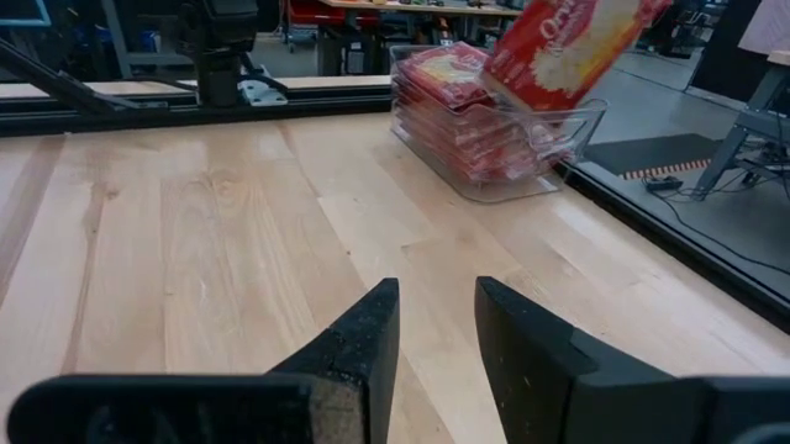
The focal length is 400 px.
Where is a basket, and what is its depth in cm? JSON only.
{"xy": [489, 146], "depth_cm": 41.2}
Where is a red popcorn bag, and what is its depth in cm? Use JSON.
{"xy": [563, 43], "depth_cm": 33.6}
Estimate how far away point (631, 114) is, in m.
3.661
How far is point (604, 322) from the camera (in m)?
0.307
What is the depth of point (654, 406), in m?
0.042
